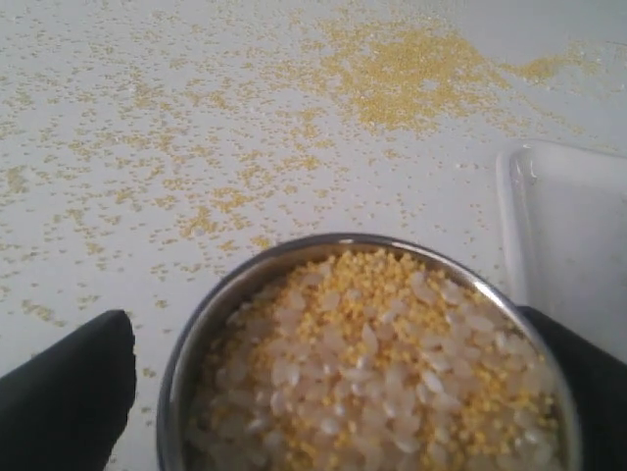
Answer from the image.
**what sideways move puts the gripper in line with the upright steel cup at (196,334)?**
Estimate: 2.3 cm left.

